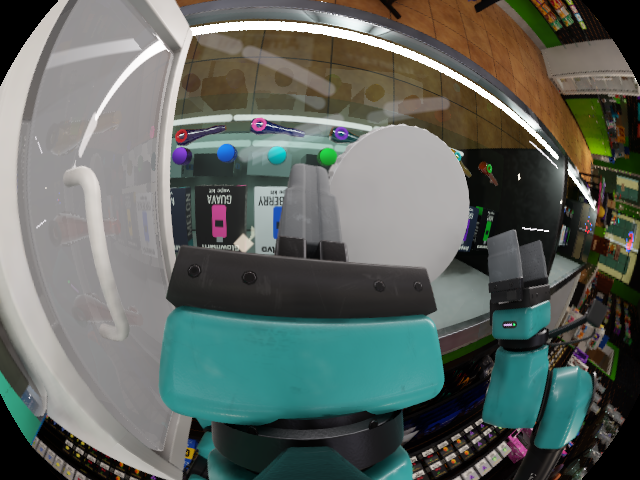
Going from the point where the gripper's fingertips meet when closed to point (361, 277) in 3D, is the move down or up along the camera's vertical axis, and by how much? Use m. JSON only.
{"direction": "down", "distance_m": 0.044}

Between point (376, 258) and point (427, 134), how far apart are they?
133mm

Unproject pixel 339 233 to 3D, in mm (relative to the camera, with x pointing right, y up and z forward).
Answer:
(8, 3, 89)

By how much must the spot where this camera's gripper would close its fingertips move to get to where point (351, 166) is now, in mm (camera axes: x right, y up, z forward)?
(36, 30, 41)

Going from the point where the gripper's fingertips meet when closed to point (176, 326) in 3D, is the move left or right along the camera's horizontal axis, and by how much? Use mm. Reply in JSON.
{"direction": "left", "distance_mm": 30}

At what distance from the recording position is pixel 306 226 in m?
0.087

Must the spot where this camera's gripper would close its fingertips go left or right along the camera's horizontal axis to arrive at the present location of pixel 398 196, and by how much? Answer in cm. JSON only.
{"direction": "right", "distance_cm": 8.2}

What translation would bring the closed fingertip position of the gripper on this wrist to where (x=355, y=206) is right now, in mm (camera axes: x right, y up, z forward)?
(40, -2, 51)

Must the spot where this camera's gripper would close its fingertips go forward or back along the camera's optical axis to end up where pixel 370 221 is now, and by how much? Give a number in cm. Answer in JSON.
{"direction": "forward", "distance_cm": 5.8}

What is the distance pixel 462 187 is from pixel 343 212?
144 mm

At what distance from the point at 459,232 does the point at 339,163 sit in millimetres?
162

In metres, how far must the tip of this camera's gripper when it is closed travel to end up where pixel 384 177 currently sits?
0.086

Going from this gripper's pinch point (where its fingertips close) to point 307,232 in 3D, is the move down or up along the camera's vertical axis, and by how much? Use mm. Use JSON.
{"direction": "down", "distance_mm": 28}

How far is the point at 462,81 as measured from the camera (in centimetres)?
19.8

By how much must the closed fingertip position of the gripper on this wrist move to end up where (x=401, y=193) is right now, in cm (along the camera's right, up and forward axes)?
(8.5, 1.2, 5.6)

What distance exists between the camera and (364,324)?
0.204 ft

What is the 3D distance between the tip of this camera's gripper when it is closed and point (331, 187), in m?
0.048

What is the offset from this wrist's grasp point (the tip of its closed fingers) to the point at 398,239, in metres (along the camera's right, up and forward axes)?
(0.085, -0.030, 0.069)

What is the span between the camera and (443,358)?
1.595m

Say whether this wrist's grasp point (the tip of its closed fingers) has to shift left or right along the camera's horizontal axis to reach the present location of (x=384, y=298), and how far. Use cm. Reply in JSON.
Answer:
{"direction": "right", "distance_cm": 3.2}
